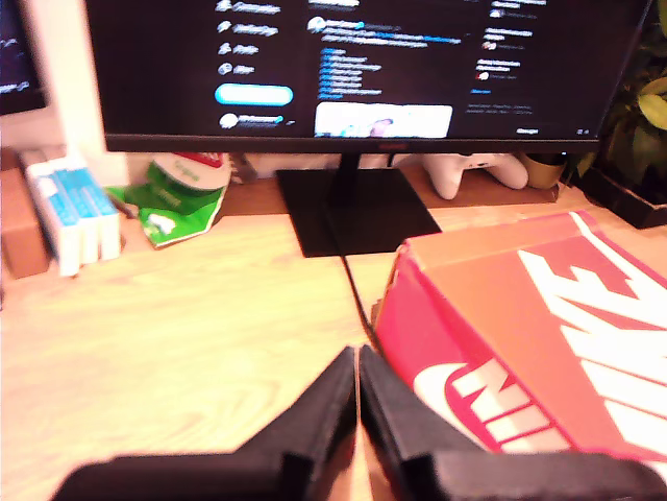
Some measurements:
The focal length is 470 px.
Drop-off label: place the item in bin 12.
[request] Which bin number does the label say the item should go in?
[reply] The item should go in bin 12.
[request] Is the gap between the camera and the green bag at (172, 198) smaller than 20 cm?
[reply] Nope.
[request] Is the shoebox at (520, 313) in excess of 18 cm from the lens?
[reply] Yep.
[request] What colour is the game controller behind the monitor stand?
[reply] White
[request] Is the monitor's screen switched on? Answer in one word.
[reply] Yes
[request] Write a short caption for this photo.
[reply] A gripper reaches over a wooden desk with a monitor and a bright Nike box.
